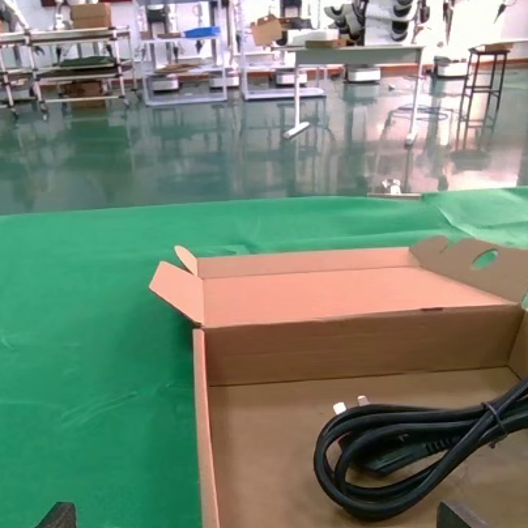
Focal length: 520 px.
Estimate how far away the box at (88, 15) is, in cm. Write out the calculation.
Actual span ≈ 33.7 cm
Opposite edges: (71, 15), (110, 15)
Span in the image = 110 - 71 = 39 px
Distance from the camera = focal length × actual span / span in the image = 520 × 33.7 / 39 = 449.3 cm
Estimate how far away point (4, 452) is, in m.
0.344
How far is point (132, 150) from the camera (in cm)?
362.8
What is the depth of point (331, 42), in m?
3.016
